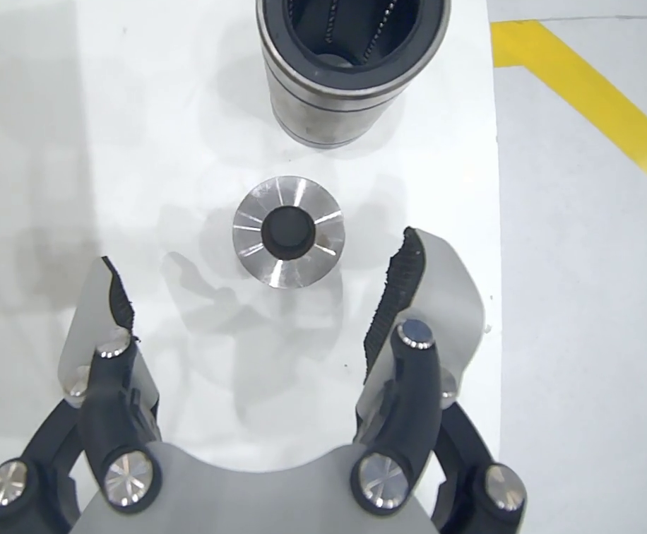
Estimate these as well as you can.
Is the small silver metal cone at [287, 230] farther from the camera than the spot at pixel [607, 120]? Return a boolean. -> False
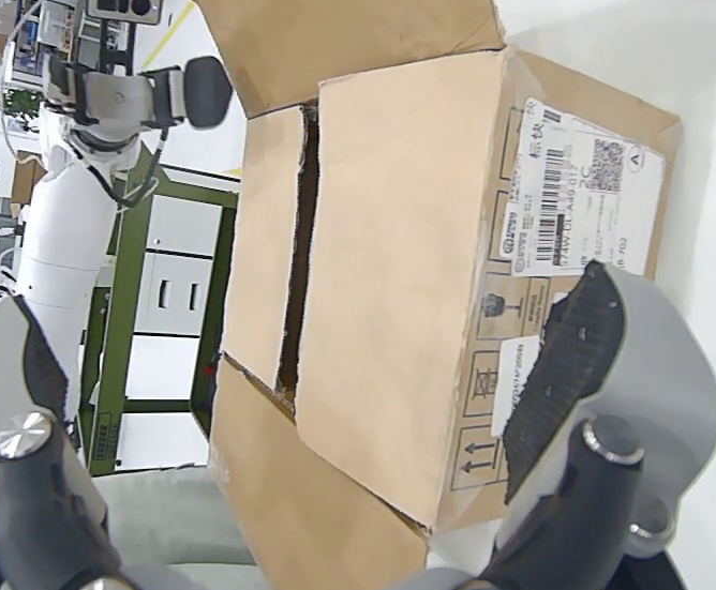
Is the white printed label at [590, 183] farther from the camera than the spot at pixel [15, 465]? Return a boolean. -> True
